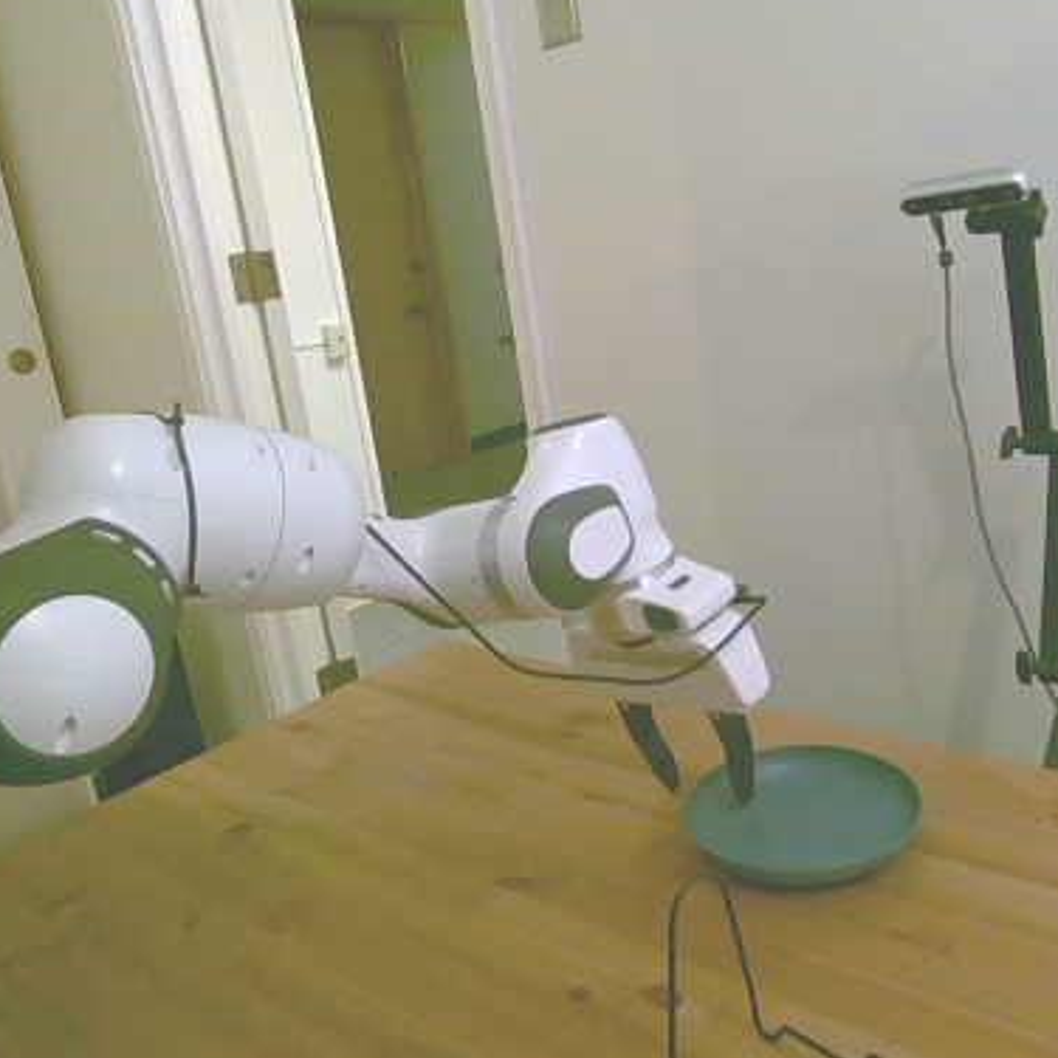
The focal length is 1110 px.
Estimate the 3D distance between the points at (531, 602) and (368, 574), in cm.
11.8
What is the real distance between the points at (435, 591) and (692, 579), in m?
0.200
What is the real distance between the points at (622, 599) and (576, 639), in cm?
11.7
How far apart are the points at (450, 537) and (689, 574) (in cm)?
19.3
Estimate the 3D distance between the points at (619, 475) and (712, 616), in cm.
12.9
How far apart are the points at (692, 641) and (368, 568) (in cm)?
25.0
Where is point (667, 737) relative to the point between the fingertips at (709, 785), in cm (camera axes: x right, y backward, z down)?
-3.5, -2.4, -3.7
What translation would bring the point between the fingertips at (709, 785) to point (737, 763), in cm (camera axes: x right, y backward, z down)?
1.8, 5.4, -3.2
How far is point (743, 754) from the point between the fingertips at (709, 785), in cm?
6.7
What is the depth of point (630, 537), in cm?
83.4
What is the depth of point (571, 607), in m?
0.800
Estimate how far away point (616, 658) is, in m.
0.951
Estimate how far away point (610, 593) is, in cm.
87.5
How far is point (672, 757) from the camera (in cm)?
99.3
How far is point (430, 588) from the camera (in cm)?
84.1
